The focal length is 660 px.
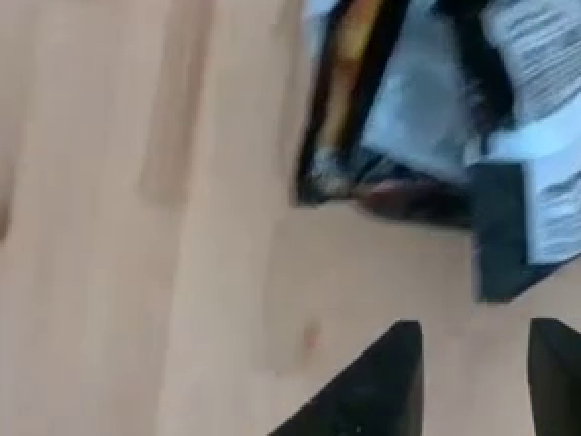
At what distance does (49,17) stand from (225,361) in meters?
0.202

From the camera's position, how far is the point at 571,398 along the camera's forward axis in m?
0.077

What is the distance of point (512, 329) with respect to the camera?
0.305m

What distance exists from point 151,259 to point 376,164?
169mm

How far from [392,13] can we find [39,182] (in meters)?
0.233

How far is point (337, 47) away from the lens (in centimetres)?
20.8

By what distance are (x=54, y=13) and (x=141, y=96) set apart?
0.066 m

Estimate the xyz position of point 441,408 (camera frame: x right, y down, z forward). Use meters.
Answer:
(0.074, 0.093, 0.312)

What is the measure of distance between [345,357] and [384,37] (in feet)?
0.565

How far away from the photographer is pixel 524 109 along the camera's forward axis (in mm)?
187

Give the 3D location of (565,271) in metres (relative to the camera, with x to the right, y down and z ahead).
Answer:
(0.133, 0.026, 0.300)

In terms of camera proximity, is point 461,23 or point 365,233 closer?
point 461,23

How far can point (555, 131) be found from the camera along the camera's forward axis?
0.638 ft

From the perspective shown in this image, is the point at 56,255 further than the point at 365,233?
Yes

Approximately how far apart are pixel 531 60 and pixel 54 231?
268 mm

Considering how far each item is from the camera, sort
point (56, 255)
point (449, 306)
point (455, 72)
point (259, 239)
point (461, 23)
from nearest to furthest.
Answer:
point (461, 23), point (455, 72), point (449, 306), point (259, 239), point (56, 255)

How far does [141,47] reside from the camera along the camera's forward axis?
1.176 ft

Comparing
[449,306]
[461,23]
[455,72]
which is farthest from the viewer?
[449,306]

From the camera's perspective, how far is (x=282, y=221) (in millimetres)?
336

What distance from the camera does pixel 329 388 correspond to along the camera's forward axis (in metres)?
0.078

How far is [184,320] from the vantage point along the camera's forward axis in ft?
1.136

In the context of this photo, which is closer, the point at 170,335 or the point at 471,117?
the point at 471,117

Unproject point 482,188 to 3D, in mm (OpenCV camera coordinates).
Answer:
(62, -10, 206)
